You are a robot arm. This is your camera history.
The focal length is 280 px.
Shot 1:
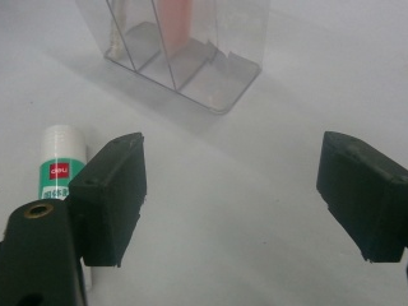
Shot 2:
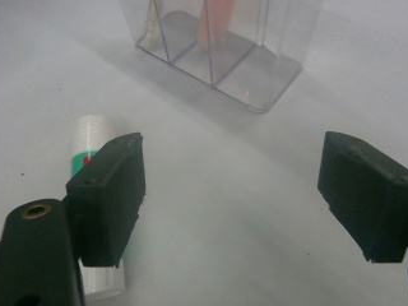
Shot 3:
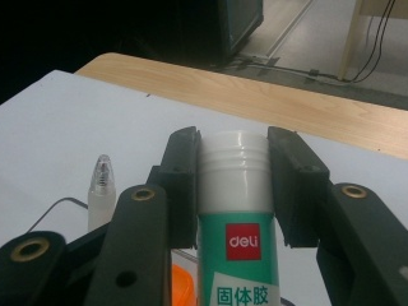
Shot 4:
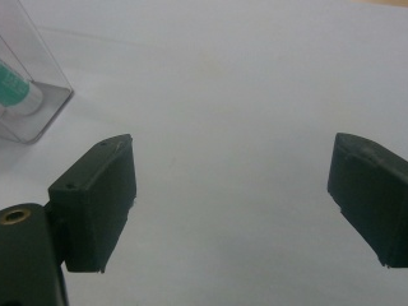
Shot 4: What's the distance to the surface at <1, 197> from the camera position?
18.1cm

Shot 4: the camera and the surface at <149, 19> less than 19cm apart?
No

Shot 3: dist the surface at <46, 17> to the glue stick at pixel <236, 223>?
110.0cm

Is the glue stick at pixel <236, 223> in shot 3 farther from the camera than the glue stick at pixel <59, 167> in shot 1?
No

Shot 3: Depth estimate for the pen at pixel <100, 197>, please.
11.7cm

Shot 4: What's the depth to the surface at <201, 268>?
14.9cm

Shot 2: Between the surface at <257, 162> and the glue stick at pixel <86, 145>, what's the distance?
9.9cm

